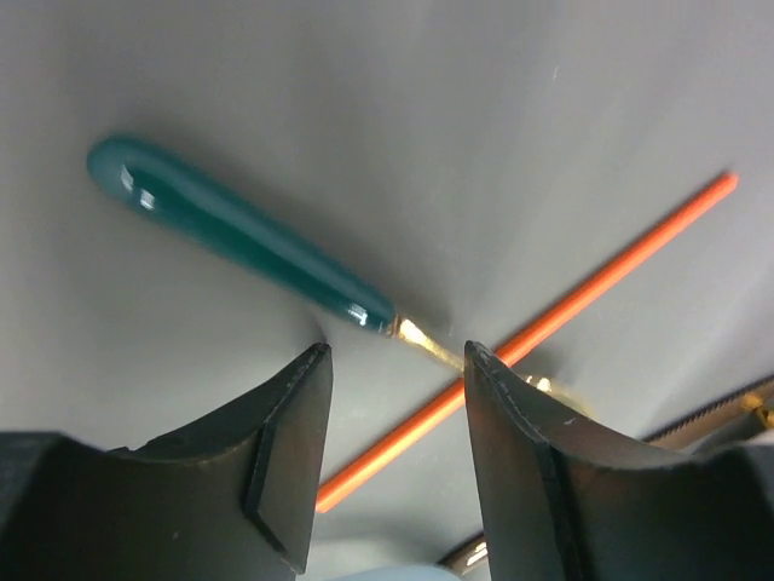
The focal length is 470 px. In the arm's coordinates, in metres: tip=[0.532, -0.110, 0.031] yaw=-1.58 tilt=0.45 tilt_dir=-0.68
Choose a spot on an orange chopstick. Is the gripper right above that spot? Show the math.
Orange chopstick: pixel (581, 291)
Spot straight below the gripper: (391, 342)
Offset right in the picture ≈ 0.067 m
Offset up in the picture ≈ 0.009 m
Picture right, in the arm's axes = (cos(yaw), sin(yaw)) = (cos(-1.58), sin(-1.58)) = (-0.009, -1.000)
Picture up, in the arm's axes = (-sin(yaw), cos(yaw)) = (1.000, -0.009)
Move = offset right · picture right + offset up · picture up = 0.067 · (-0.009, -1.000) + 0.009 · (1.000, -0.009) = (0.008, -0.067) m
Goal = tip + move = (0.532, -0.110) + (0.008, -0.067) = (0.540, -0.177) m
Distance to move = √(0.008² + (-0.067)²) = 0.067 m
Lined up (within 0.02 m)? 0.067 ≥ 0.02, so no
